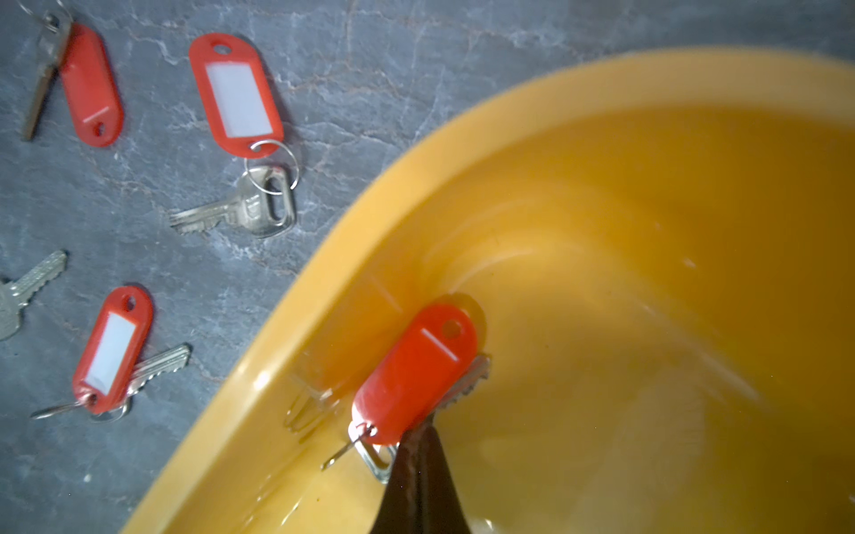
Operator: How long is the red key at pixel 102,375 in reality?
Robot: Around 5.0 cm, longest side.
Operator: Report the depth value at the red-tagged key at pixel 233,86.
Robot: 10.5 cm from the camera.
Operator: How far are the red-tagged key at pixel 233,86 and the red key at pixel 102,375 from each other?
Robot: approx 11.8 cm
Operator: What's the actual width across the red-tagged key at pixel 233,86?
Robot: Around 2.2 cm across.
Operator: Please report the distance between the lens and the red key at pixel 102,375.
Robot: Roughly 11.9 cm from the viewpoint.
